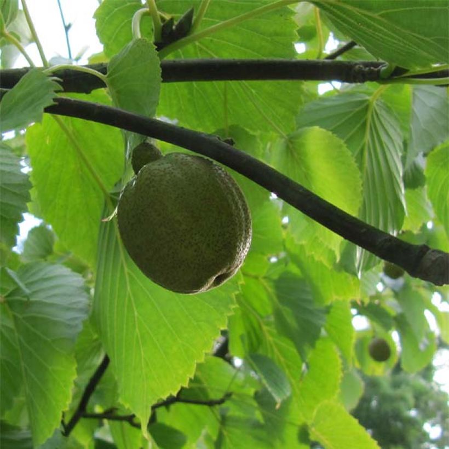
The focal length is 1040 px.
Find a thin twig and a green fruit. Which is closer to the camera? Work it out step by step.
Thin twig: pixel (86, 396), depth ≈ 38.7 cm
Green fruit: pixel (185, 223), depth ≈ 24.1 cm
Comparison: 24.1 < 38.7
Closer to the camera: green fruit
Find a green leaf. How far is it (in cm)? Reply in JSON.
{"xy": [151, 326], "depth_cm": 33.0}
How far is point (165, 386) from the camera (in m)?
0.331
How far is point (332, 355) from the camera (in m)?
0.452
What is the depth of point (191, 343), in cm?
33.3
